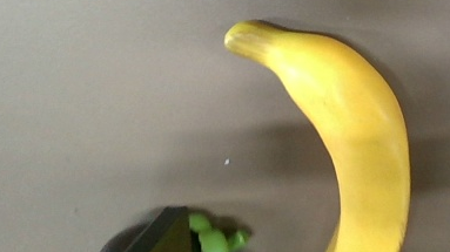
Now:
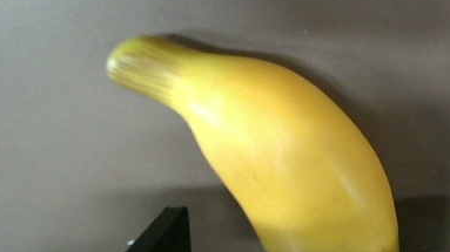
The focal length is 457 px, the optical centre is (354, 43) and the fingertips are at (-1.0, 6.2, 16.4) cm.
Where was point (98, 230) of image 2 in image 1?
[203, 155]
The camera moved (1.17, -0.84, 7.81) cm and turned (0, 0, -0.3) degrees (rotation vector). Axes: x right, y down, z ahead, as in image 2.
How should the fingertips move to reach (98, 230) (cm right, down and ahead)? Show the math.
Match in image 1: (203, 155)
Lens distortion: small
With the camera's turn undone = (203, 155) rotated by (0, 0, 0.3) degrees = (202, 154)
Parallax in x = 202 - 98 = 104 px
Pixels from centre = 202 - 354 = -152 px
Depth = (focal length * move right - pixels from centre * move ahead) / parallax = (457 * 1.17 - (-152) * 7.81) / 104 = (534.69 - (-1187.12)) / 104 = 1721.81 / 104 = 16.6 cm
Right of the camera ≈ -9.5 cm
Down from the camera ≈ 6.8 cm
From the fingertips = (right, down, depth) - fingertips = (-9.5, 6.8, 16.6) - (-1.0, 6.2, 16.4) = (-8.5, 0.6, 0.2) cm
Between the fingers? no
